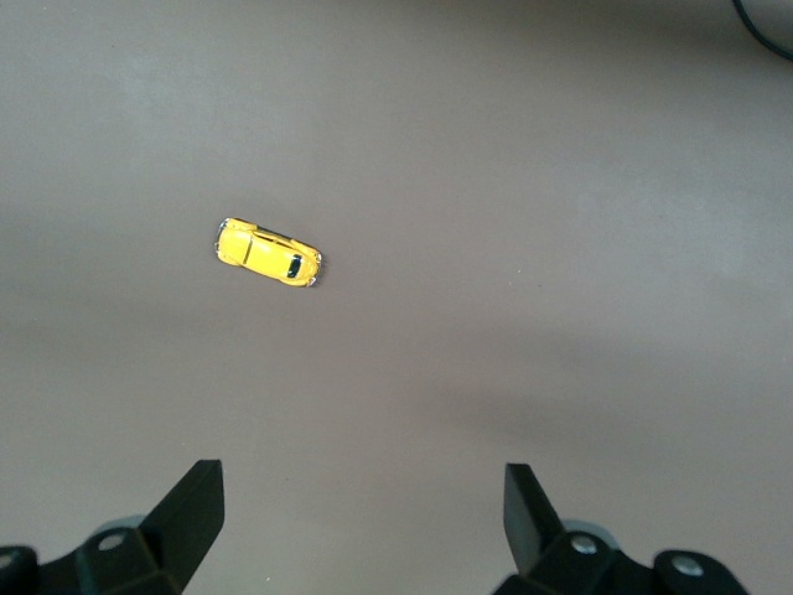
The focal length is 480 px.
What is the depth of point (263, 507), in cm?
57.5
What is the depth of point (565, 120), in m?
0.506
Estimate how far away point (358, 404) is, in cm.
55.5
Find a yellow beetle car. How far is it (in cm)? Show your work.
Pixel: (245, 244)
Edge pixels: (217, 235), (319, 270)
Size in pixels = √((319 - 217)² + (270 - 235)²) = 108 px
Physical size ≈ 11.0 cm
Depth = focal length · physical size / size in pixels = 480 · 11.0 / 108 = 48.9 cm
